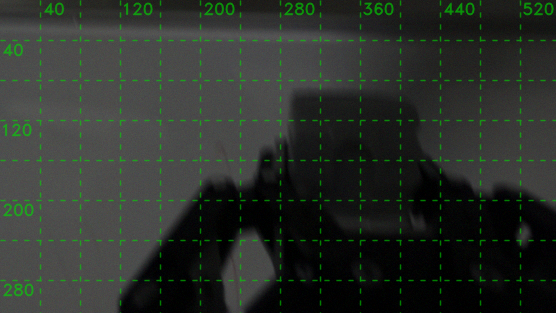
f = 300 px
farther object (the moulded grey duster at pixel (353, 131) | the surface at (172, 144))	surface at (172, 144)
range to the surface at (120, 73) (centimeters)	27.5
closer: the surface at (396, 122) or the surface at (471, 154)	surface at (396, 122)
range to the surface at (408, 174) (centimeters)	13.6
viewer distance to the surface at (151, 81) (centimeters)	27.0
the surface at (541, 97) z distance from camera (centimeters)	19.9
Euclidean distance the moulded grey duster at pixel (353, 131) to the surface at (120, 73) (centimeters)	23.5
